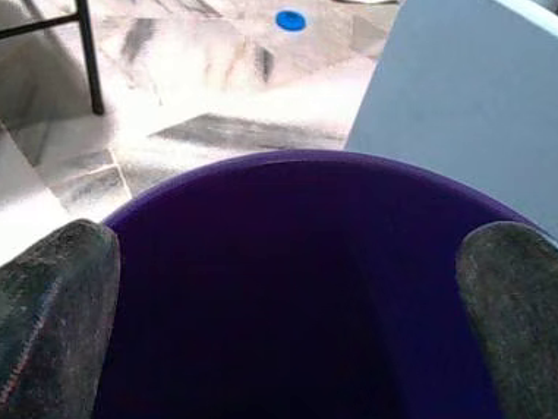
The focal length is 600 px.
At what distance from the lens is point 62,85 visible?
1152 mm

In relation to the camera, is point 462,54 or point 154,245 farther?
point 462,54

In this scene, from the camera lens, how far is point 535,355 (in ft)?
0.26

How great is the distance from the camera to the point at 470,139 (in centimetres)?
38.3

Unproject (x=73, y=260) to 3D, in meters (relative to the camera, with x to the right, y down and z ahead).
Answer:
(-0.028, 0.007, 0.080)

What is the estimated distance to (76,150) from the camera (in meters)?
1.05

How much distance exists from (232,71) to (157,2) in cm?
28.4

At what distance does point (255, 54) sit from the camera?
1318 millimetres

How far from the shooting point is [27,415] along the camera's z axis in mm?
61

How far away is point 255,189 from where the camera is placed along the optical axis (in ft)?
0.97

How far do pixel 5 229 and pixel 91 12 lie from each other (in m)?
0.61

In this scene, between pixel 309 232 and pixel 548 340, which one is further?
pixel 309 232

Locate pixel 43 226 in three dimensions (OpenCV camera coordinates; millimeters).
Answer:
(-380, 26, 940)

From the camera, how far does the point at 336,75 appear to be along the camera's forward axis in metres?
1.32

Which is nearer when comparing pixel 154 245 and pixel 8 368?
pixel 8 368

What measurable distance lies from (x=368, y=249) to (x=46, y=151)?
0.85 metres

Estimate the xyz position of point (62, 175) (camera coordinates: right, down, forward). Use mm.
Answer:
(-376, -61, 1014)

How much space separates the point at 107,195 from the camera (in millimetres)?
1004

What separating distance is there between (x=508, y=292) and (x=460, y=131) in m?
0.32

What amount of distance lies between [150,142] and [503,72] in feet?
2.73

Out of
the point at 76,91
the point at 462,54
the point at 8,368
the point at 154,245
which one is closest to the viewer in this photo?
the point at 8,368

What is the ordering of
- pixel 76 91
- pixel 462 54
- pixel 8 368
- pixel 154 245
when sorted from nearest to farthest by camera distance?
pixel 8 368 → pixel 154 245 → pixel 462 54 → pixel 76 91

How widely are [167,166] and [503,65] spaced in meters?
0.79
